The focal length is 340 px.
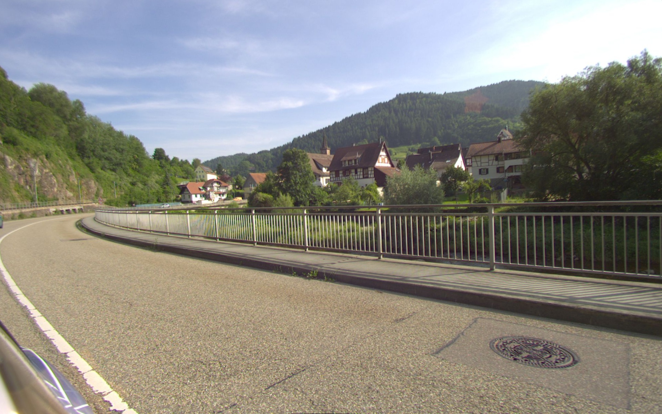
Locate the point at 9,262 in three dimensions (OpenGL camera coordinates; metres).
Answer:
(-9.55, -1.65, -10.39)

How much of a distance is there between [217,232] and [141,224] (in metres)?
8.60

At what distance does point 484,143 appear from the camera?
7593 cm

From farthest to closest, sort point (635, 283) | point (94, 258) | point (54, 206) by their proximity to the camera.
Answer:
point (54, 206), point (94, 258), point (635, 283)

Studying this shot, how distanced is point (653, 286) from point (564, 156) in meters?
40.4

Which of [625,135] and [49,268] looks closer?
[49,268]

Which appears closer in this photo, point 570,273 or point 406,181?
point 570,273

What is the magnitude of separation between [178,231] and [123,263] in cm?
545

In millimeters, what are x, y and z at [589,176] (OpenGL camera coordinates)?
(27305, 2992, -35597)

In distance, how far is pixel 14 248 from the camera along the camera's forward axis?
14435 millimetres

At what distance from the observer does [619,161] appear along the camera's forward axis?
3517cm

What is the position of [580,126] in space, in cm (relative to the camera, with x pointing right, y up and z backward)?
(2315, 702, -3130)

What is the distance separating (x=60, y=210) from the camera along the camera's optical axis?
77575 millimetres

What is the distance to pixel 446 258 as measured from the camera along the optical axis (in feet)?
22.3

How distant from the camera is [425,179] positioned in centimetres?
3785

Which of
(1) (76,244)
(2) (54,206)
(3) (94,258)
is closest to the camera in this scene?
(3) (94,258)

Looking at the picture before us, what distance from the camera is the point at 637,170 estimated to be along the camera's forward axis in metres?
33.7

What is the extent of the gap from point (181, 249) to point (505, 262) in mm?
9385

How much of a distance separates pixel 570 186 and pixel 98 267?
1630 inches

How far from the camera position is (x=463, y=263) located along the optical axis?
660cm

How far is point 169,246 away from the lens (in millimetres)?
11907

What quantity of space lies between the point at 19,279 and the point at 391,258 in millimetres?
8351

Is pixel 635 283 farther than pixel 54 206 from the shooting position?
No
